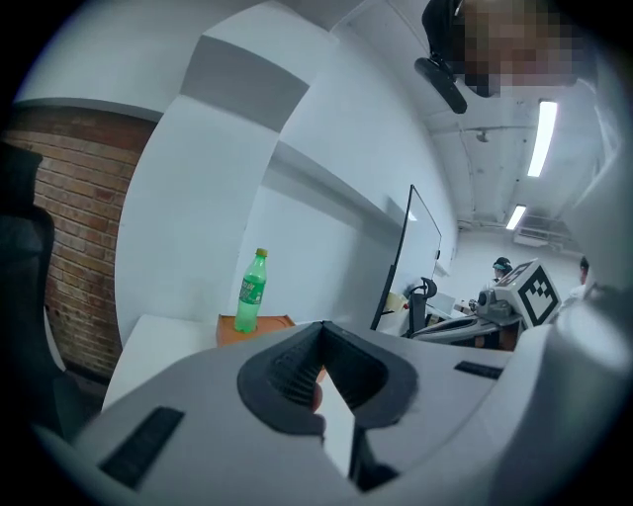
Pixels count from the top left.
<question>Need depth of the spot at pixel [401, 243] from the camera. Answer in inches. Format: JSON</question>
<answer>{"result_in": 34}</answer>
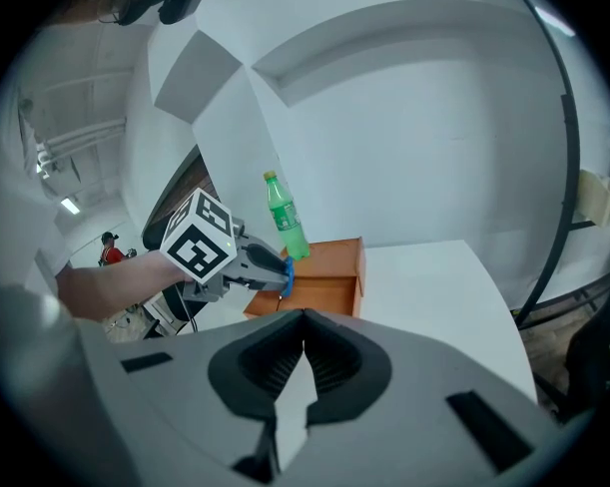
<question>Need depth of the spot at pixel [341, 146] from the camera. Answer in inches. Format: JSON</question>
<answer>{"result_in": 19}</answer>
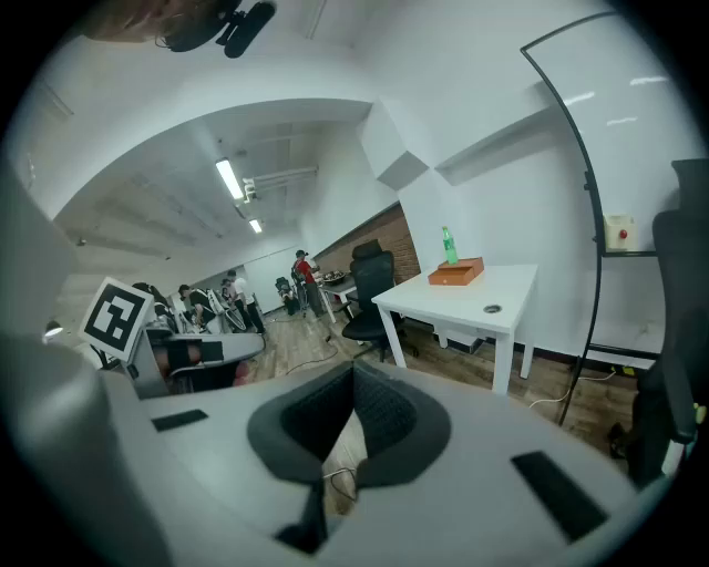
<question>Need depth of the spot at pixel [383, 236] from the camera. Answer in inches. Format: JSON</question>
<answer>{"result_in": 80}</answer>
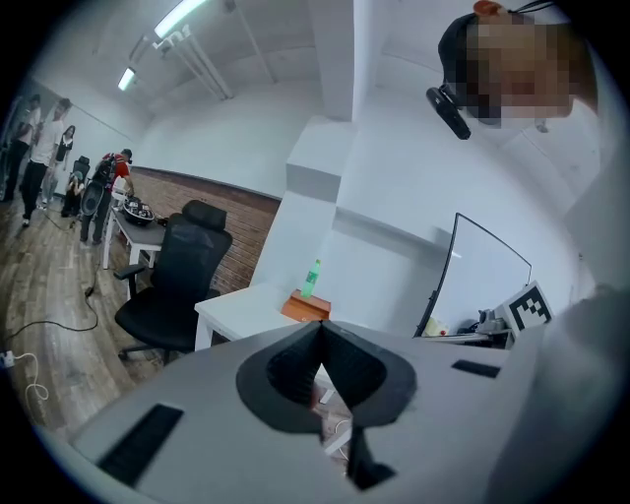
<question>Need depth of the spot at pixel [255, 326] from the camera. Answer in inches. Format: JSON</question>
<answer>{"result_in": 20}</answer>
